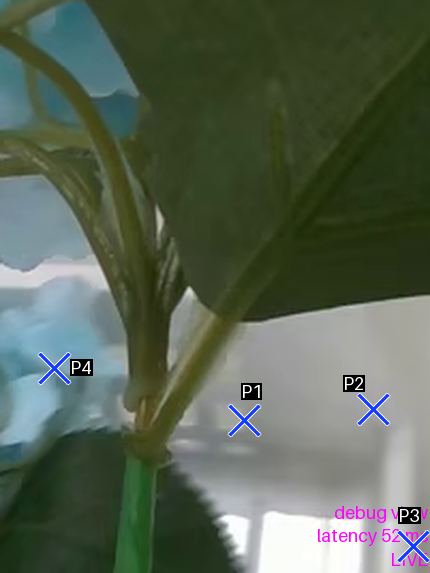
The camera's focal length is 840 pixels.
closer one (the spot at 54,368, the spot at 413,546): the spot at 54,368
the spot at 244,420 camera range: 0.419 metres
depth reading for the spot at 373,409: 0.400 metres
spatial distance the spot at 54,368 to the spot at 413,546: 0.196 metres
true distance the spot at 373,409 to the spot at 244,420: 0.062 metres
